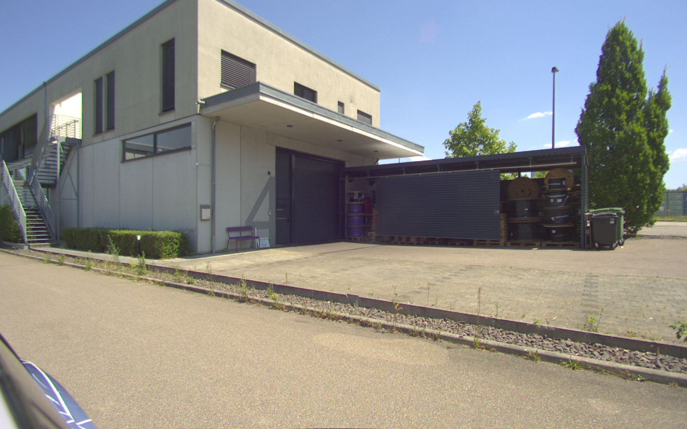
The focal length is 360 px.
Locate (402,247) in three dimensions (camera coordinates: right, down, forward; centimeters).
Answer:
(276, 143, 1545)

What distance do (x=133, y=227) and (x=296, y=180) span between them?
281 inches

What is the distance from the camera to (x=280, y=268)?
30.2 ft

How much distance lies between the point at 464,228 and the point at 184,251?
35.3ft

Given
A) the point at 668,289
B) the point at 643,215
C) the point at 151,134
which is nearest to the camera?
the point at 668,289

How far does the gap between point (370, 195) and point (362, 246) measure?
244 inches

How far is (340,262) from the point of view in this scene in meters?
10.0

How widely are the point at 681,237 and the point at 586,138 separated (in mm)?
5528

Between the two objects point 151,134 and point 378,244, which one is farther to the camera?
point 378,244

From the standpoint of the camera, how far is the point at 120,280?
9.09 meters

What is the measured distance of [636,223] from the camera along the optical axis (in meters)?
15.4

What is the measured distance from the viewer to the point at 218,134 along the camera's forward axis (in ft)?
42.3

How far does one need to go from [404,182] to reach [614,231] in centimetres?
786

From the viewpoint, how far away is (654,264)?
28.2 ft

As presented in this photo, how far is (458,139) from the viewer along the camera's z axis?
23.1m

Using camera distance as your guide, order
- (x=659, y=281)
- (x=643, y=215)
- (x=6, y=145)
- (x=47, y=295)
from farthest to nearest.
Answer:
(x=6, y=145) > (x=643, y=215) > (x=47, y=295) > (x=659, y=281)

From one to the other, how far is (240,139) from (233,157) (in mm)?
768

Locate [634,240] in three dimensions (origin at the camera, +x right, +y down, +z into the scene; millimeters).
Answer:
(11663, 1057, 14050)

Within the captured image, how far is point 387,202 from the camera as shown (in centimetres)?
1690

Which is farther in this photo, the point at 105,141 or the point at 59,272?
the point at 105,141

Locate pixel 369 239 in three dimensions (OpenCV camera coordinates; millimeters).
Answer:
(1634, 1321, 18705)

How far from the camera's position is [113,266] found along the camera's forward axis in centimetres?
1061
